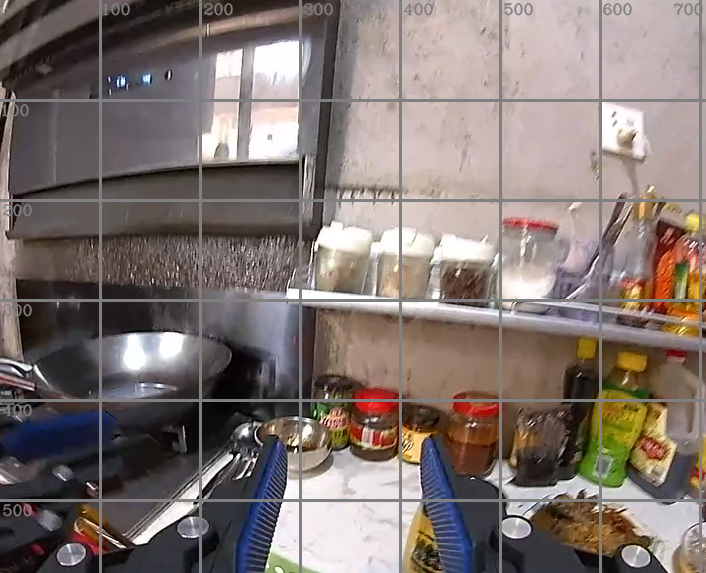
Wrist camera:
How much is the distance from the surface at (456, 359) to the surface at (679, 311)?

0.392 meters

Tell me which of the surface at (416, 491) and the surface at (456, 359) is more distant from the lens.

The surface at (456, 359)

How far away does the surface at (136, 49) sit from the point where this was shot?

0.690 meters

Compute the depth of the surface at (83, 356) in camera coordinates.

0.677 meters

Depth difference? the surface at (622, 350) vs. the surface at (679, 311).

0.089 meters

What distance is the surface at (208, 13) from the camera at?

0.620 meters

